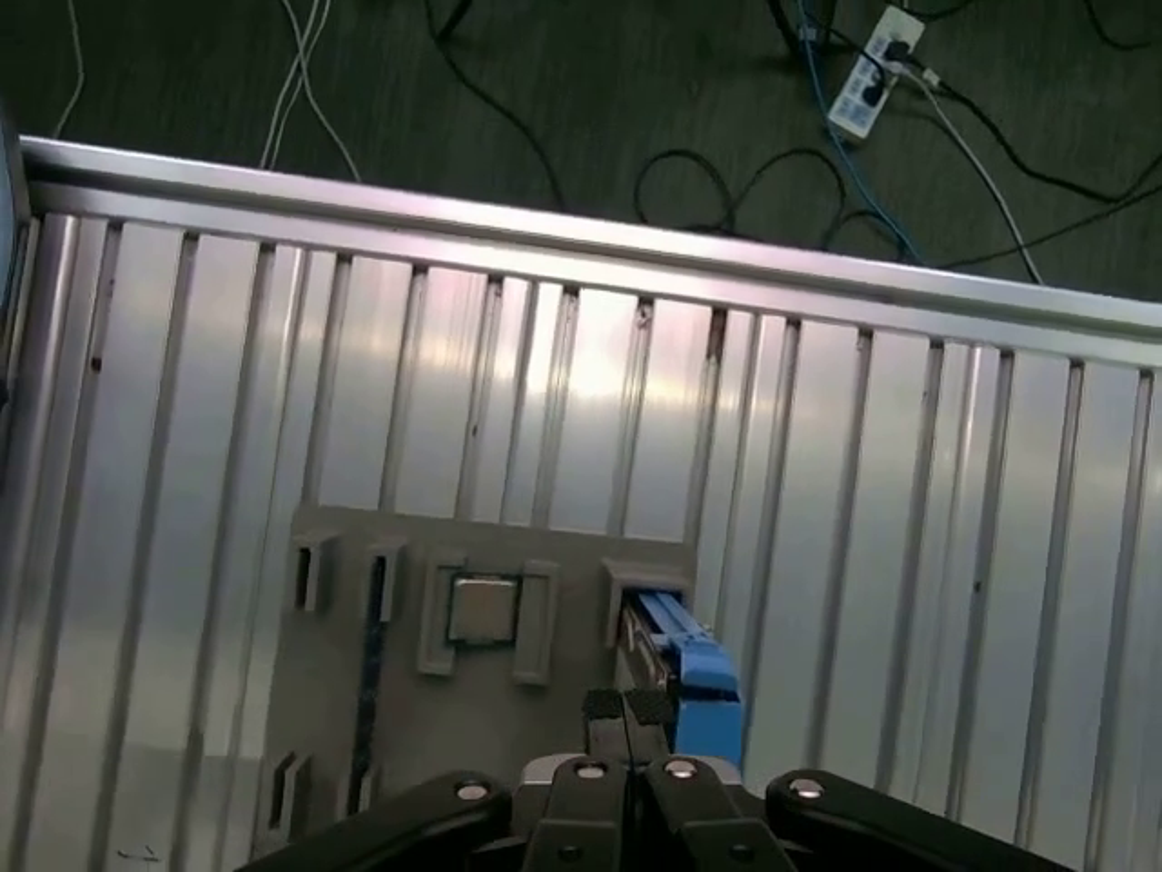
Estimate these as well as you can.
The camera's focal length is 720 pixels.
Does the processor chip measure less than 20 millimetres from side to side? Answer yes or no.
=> no
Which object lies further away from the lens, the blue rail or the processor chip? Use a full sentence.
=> Out of the blue rail and the processor chip, the one further from the camera is the processor chip.
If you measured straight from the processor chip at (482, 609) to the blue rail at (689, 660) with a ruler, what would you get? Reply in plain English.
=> Straight-line distance, the processor chip to the blue rail: 160 millimetres.
